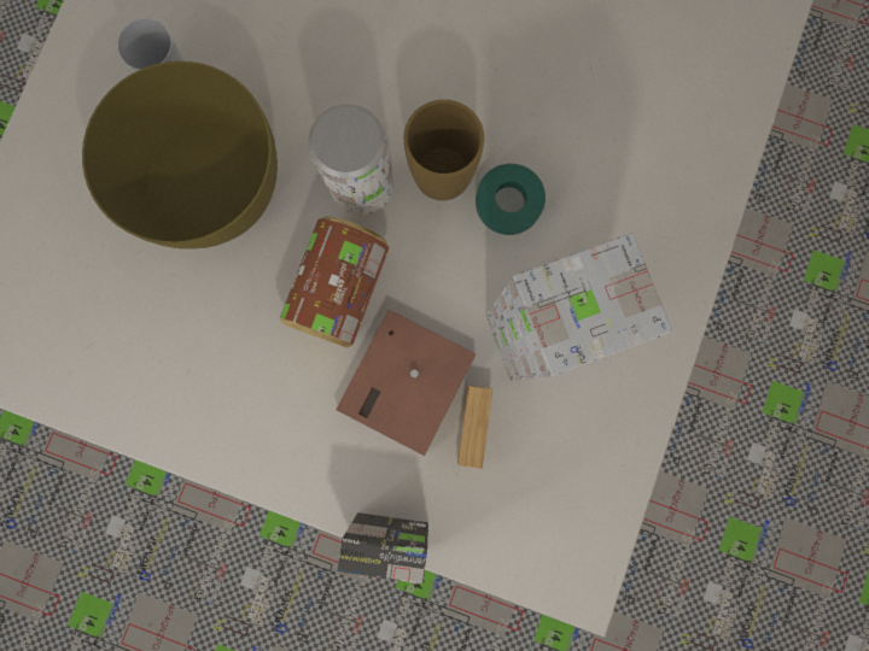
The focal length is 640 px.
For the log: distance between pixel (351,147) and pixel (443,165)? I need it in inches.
6

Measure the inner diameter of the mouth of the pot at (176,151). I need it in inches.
7

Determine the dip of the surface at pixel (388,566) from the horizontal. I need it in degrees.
0

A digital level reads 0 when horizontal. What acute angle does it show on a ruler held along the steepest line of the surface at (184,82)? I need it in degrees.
80

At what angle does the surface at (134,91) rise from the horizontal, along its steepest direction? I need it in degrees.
85

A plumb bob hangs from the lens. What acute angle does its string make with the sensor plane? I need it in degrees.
84

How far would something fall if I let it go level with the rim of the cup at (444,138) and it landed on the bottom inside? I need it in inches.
4

